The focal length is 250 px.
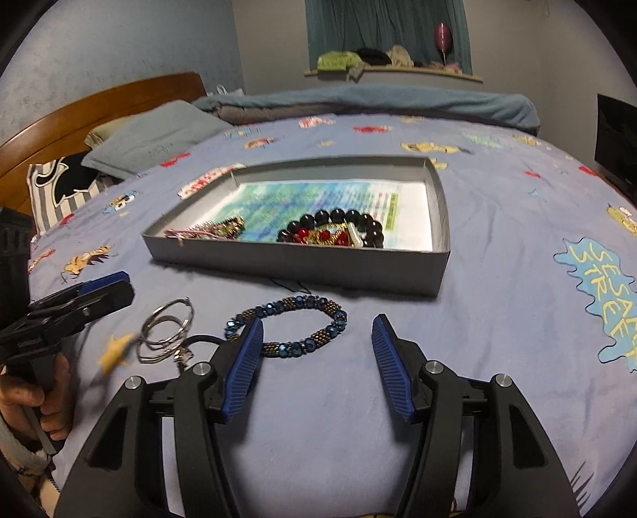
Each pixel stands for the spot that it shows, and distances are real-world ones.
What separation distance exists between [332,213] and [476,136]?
630 mm

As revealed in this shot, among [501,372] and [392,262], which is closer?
[501,372]

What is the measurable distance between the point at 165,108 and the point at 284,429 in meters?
1.403

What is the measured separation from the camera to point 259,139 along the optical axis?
0.710 m

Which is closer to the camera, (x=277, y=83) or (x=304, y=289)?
(x=304, y=289)

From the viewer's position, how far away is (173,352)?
0.133 m

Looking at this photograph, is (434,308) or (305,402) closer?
(305,402)

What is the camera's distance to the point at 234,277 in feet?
0.618

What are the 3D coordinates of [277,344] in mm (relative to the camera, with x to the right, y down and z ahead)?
(-21, 45, 128)

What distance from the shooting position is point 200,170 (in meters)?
0.521

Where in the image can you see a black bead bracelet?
(342, 227)

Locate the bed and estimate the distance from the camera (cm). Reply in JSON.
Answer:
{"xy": [497, 287], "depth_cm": 13.3}

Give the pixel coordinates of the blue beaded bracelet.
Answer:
(290, 328)

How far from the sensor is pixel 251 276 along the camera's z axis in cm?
18.7

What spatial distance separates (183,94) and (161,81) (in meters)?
0.220

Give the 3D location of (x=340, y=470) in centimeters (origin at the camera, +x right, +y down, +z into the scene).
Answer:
(1.0, 8.5, 7.2)

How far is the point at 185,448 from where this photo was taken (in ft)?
0.133

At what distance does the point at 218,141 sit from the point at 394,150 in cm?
68.2

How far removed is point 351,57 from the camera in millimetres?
1564

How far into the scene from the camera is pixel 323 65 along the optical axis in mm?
1665

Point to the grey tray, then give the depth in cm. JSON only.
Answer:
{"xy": [302, 267], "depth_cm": 16.1}
